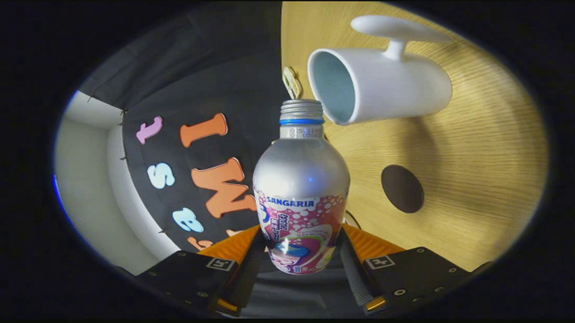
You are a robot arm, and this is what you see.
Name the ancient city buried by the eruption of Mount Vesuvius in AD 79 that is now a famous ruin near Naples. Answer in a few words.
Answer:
Pompeii
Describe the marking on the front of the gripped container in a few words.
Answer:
Colourful pink label reading SANGARIA
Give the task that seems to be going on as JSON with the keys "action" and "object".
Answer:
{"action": "gripping", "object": "bottle"}
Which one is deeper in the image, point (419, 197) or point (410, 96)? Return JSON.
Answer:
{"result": "point (419, 197)"}
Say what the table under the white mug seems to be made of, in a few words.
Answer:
Light-coloured wood
